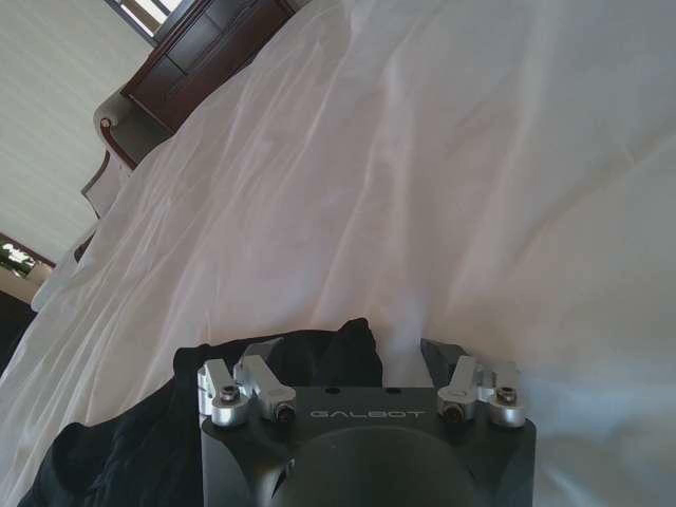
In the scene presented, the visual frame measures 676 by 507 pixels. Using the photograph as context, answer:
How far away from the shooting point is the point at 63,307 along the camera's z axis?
2.540 feet

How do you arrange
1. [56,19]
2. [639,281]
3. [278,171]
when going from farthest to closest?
[56,19] → [278,171] → [639,281]

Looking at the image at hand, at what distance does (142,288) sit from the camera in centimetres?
49.5

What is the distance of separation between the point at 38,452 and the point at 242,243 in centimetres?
31.4

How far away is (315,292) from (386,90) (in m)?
0.21

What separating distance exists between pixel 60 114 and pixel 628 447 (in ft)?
12.74

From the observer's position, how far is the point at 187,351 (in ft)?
1.01

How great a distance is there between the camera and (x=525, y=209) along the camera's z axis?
0.19 m

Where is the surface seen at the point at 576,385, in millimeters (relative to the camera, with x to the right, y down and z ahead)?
(80, 42, 135)

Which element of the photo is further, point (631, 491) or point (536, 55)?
point (536, 55)

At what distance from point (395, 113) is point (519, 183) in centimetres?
15.8

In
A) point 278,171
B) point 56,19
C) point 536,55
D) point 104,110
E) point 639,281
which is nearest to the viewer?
point 639,281

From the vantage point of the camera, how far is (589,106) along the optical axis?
0.659ft

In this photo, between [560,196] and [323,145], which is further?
[323,145]

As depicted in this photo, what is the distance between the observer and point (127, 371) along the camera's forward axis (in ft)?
1.27

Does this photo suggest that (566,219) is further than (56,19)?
No

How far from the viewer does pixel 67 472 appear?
13.10 inches

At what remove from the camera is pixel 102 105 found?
250.0 cm

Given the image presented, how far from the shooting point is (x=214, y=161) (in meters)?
0.68

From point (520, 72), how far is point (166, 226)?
50.7cm

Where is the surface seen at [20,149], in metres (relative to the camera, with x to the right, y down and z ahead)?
(-2.504, -0.868, 3.273)

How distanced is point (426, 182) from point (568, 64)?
0.10 meters

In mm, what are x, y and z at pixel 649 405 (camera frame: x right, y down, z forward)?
(90, 42, 117)
